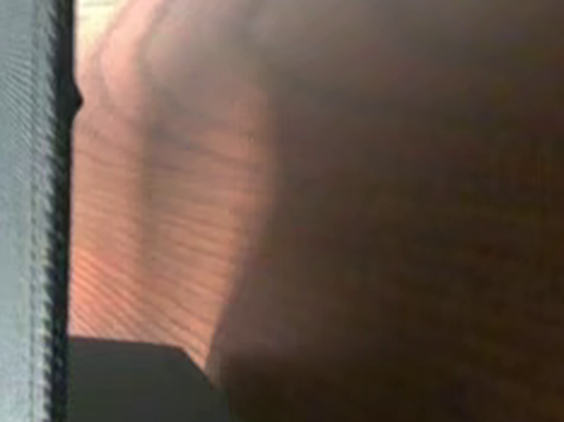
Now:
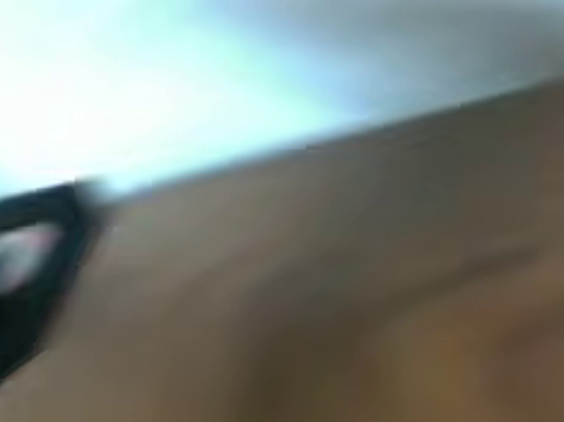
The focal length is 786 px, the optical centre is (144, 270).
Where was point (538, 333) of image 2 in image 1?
out of view
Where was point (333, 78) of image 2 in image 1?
out of view
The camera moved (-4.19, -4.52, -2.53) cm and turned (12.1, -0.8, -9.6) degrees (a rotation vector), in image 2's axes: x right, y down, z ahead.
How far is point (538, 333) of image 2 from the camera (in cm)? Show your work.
Match in image 1: out of view, so can't triangulate
Depth ≈ 24.9 cm
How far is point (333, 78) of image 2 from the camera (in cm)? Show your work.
Match in image 1: out of view, so can't triangulate
Depth ≈ 41.1 cm
